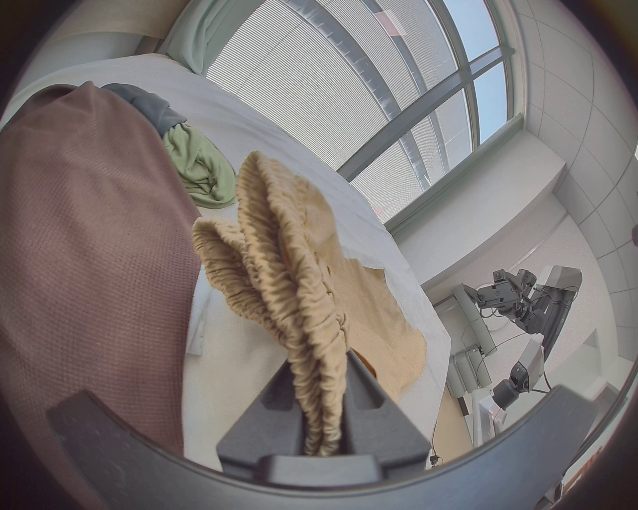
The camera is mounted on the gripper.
Query: What's the straight distance from point column 442, row 129 over to point column 458, row 258, in cm? A rough figure will do.
Result: Around 140 cm, point to point.
Query: Is point column 270, row 118 or point column 258, row 364 the nearer one?
Result: Going with point column 258, row 364.
Query: Is it more than 250 cm from the camera to point column 458, row 258? Answer yes or no.
Result: no
Query: How far into the scene is point column 476, row 284, counting from the camera, in cm? A rough figure will do.
Result: I'd say 193 cm.
Query: Quick one: depth of point column 218, row 333, in cm? A rough figure will do.
Result: Point column 218, row 333 sits about 12 cm away.
Query: Point column 257, row 350 and point column 442, row 129: which is further from the camera?
Result: Probably point column 442, row 129.
